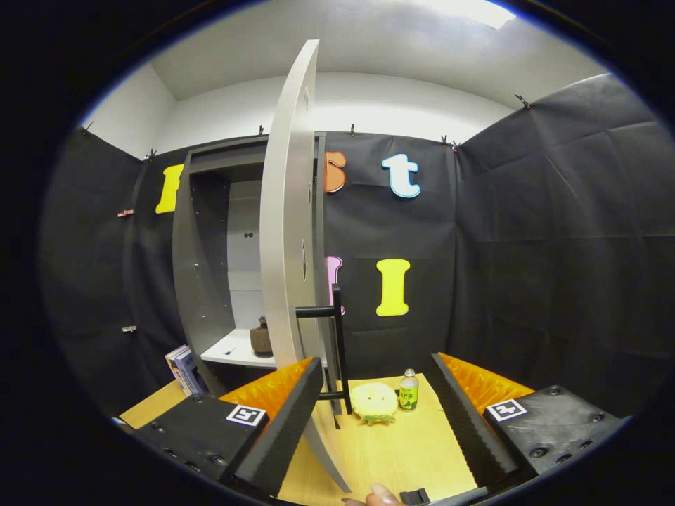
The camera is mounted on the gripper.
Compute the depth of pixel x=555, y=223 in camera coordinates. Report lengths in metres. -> 0.504 metres.
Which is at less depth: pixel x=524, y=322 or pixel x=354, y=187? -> Pixel x=524, y=322.
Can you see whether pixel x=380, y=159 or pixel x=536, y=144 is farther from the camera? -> Pixel x=380, y=159.
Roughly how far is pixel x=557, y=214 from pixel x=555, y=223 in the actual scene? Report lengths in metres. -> 0.036 metres.
